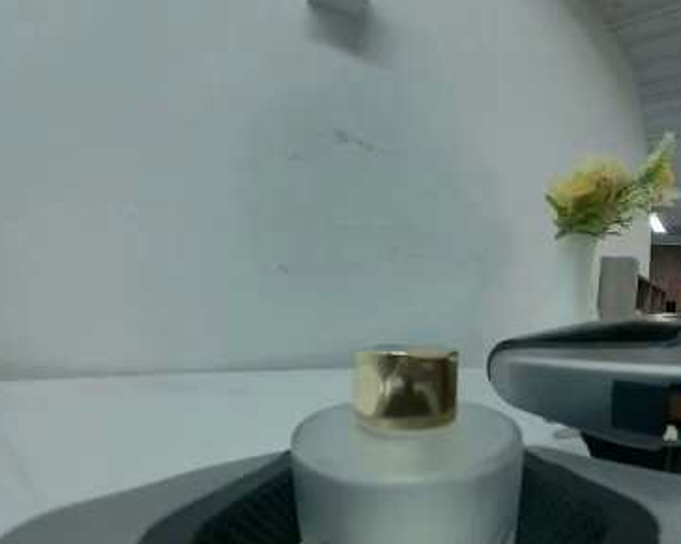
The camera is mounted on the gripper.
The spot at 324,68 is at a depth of 15.2 inches.
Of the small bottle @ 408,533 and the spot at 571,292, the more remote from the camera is the spot at 571,292.
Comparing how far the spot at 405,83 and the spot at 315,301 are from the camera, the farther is the spot at 405,83.
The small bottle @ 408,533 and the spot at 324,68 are 19.5 inches apart.
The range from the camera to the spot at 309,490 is 2.3 inches.
